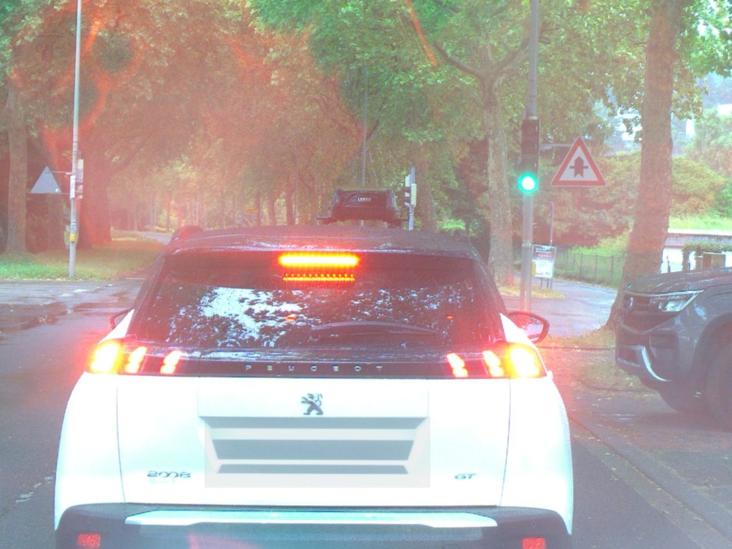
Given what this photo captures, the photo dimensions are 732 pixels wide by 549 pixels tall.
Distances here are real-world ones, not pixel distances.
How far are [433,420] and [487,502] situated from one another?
1.03 feet

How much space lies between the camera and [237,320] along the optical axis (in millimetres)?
6117

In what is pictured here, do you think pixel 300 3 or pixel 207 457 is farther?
pixel 300 3

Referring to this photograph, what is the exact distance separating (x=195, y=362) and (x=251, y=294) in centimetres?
29

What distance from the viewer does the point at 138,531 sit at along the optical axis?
6001mm

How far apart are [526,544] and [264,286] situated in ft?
3.85

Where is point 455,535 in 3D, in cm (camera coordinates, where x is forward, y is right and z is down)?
(604, 29, 83)

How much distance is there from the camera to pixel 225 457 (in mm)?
5987

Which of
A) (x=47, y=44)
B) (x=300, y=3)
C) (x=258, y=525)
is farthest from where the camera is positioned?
(x=47, y=44)

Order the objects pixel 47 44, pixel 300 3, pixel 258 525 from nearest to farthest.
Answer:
pixel 258 525 < pixel 300 3 < pixel 47 44

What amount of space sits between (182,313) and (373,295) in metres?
0.61

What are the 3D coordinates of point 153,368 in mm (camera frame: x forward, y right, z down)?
(6021, -672, 295)

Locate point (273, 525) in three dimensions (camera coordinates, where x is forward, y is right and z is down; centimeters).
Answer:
(594, -29, 78)

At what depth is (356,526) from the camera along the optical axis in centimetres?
596

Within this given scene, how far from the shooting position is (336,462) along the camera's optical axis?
5.95 m

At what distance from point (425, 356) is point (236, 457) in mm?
674

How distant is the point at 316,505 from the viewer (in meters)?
5.95

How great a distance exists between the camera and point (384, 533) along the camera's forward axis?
596cm

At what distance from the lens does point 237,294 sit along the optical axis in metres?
6.01

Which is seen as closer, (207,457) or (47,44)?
(207,457)

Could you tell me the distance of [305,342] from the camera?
19.8 feet

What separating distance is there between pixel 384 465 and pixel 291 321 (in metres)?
0.54
